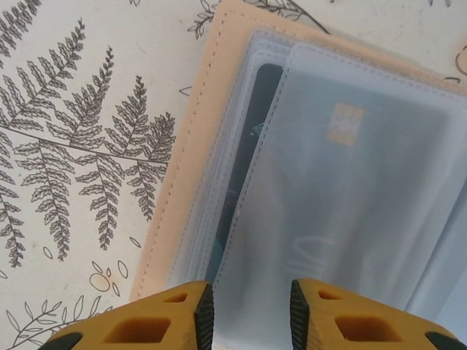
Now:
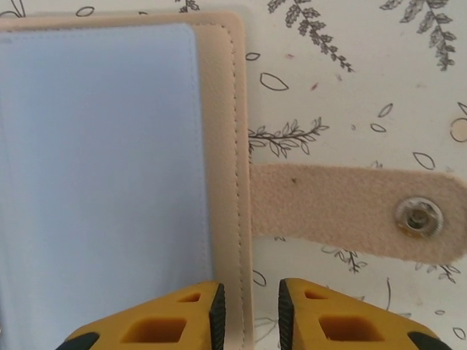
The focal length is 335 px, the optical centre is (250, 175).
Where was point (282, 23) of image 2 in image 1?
out of view
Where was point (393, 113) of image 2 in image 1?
out of view
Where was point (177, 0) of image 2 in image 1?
out of view
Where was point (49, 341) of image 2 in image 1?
out of view
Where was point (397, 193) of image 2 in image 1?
out of view
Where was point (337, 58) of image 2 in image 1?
out of view
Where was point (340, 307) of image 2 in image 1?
on the gripper
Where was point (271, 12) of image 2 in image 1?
out of view
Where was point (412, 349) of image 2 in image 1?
on the gripper
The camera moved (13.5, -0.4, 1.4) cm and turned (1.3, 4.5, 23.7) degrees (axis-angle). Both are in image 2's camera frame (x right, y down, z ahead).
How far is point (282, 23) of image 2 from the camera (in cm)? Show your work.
Match in image 1: out of view, so can't triangulate
Depth by eye ≈ 9.2 cm
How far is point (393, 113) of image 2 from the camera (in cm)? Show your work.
Match in image 1: out of view, so can't triangulate
Depth by eye ≈ 9.8 cm
